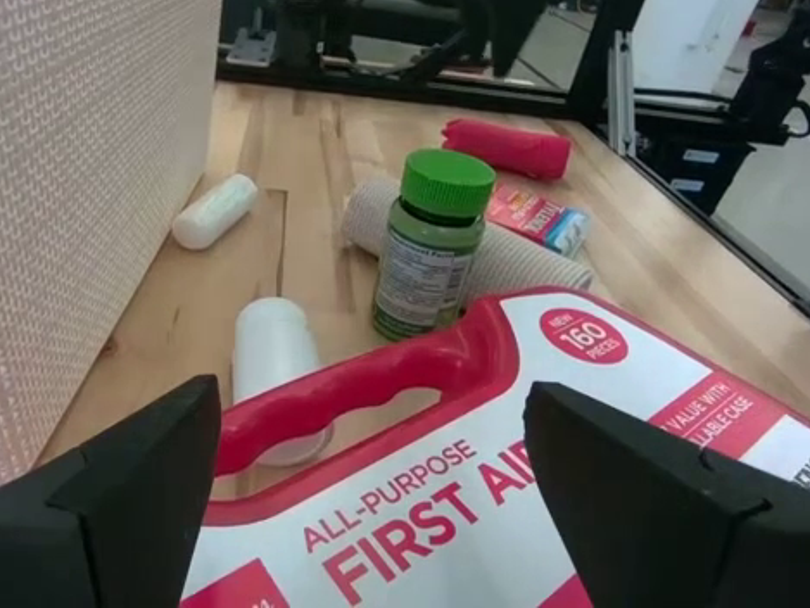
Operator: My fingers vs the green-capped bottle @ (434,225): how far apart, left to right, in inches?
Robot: Right 2.1 in.
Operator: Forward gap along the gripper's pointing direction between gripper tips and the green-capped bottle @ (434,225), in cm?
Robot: 22.0 cm.
